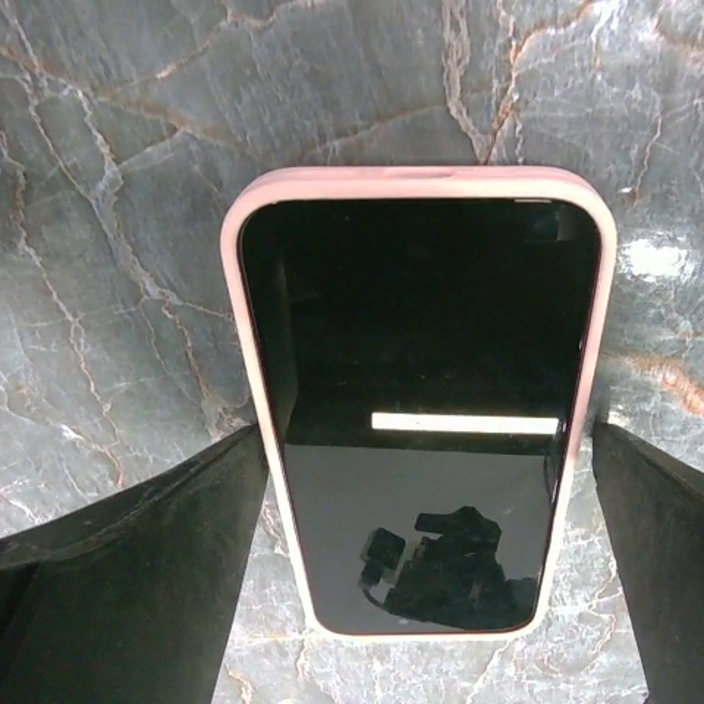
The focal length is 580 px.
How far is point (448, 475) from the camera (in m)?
0.146
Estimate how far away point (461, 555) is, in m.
0.165
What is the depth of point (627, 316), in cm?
13.1
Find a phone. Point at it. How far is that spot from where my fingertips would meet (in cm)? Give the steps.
Where the fingertips would meet: at (430, 433), depth ≈ 14.9 cm
Phone: at (418, 307), depth ≈ 11.7 cm
Forward = object depth - fingertip depth = 11.7 - 14.9 = -3.2 cm
Right of the fingertips ≈ -0.2 cm
Down from the fingertips ≈ -3.0 cm
Total distance = sqrt(forward^2 + right^2 + down^2) = sqrt((-3.2)^2 + (-0.2)^2 + (-3.0)^2) = 4.4 cm
